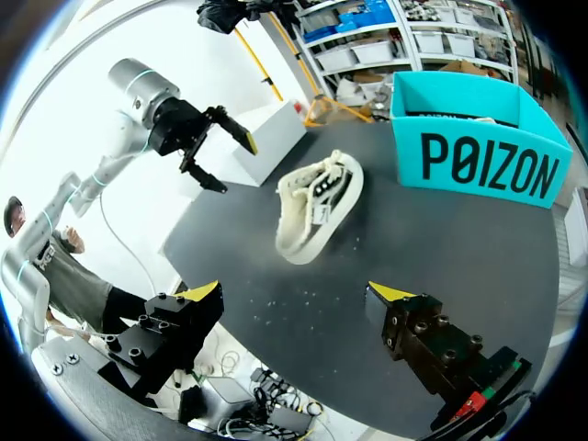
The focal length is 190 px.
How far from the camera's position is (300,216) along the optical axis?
0.352m

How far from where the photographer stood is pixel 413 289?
23.3 centimetres

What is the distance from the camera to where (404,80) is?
35.7cm

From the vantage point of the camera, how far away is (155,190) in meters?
1.269

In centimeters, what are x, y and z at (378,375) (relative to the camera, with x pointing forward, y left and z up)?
(18.3, -11.3, -21.5)

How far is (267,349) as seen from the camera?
0.911ft

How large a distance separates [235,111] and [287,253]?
1.882 metres

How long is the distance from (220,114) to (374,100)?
178.3cm

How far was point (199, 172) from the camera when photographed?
0.312m

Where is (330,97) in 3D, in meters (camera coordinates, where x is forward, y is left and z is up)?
(2.256, -0.475, 1.641)

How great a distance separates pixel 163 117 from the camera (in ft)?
0.660

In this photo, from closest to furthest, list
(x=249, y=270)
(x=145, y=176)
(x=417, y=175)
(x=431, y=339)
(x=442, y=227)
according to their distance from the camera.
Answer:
(x=431, y=339)
(x=442, y=227)
(x=417, y=175)
(x=249, y=270)
(x=145, y=176)

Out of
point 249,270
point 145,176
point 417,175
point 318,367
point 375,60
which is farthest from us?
point 375,60

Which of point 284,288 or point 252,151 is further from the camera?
point 284,288

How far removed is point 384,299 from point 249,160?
20.81 inches

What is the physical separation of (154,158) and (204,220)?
1.097 meters

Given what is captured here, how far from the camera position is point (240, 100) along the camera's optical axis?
5.563 ft

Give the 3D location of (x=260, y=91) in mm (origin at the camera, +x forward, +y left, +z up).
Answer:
(1847, 396, 1443)

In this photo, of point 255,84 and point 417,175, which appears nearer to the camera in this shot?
point 417,175

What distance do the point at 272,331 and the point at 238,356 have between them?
1.056 meters

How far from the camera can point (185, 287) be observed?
5.252 feet

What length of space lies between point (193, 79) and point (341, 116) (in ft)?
5.673

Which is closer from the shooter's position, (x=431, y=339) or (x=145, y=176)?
(x=431, y=339)
